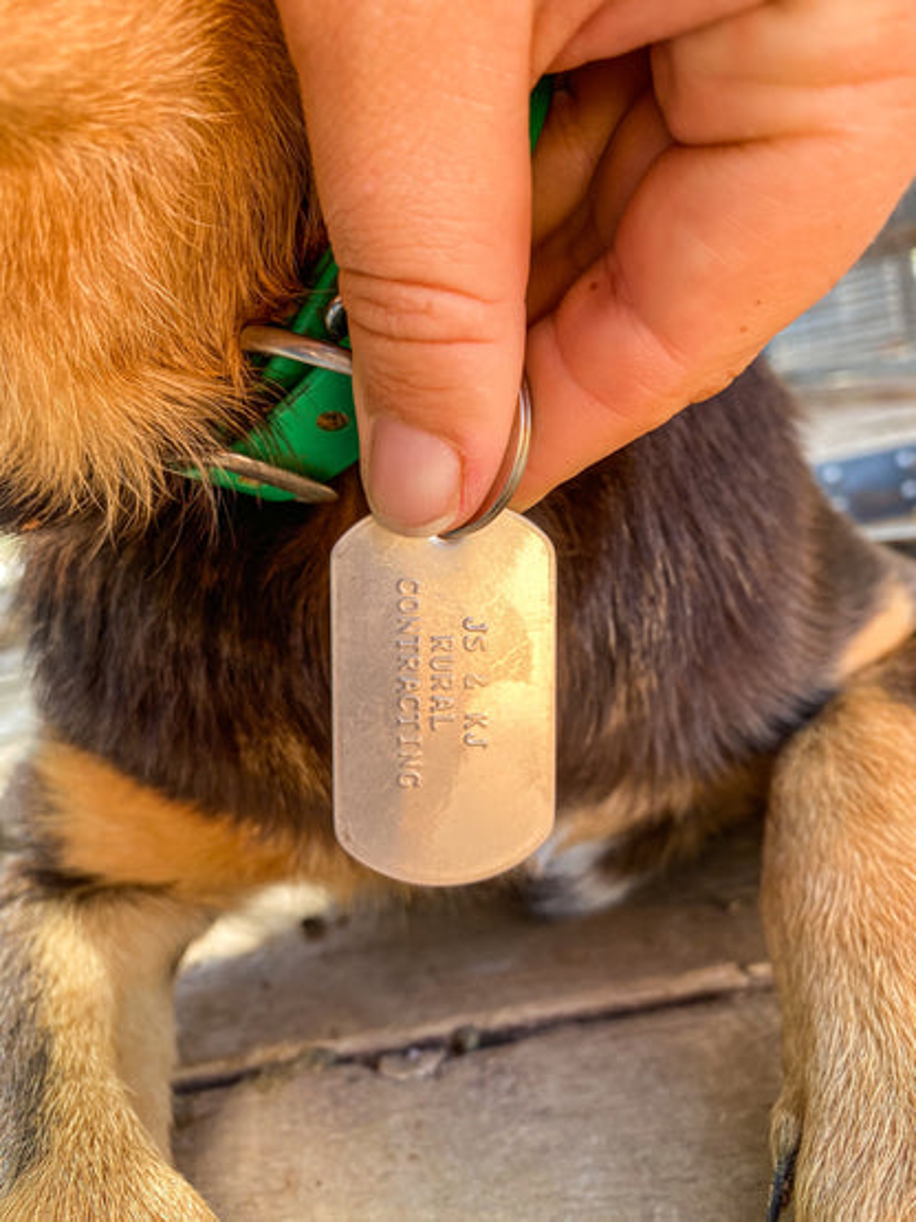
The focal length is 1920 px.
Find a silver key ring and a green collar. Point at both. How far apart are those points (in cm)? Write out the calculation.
Silver key ring: pixel (505, 470), depth ≈ 23.4 cm
Green collar: pixel (309, 399), depth ≈ 26.1 cm
Offset across the image ≈ 2.9 cm
Depth offset = 26.1 - 23.4 = 2.7 cm
Distance = √(offset across the image² + depth offset²) = √(2.9² + 2.7²) = 4.0 cm
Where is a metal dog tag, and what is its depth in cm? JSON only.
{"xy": [441, 699], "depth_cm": 25.9}
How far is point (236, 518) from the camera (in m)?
0.295
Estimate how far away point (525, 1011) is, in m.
0.332
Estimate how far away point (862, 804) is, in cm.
31.9
